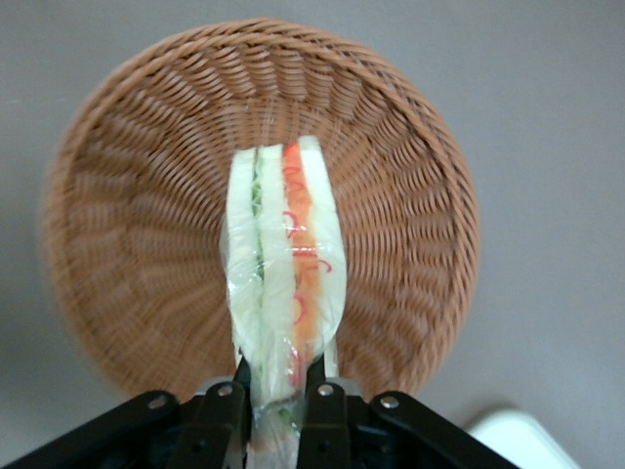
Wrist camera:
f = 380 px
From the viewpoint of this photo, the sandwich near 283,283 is 14 cm away.
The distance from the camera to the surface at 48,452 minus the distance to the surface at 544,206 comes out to -22 cm.
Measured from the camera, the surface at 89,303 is 27 cm away.
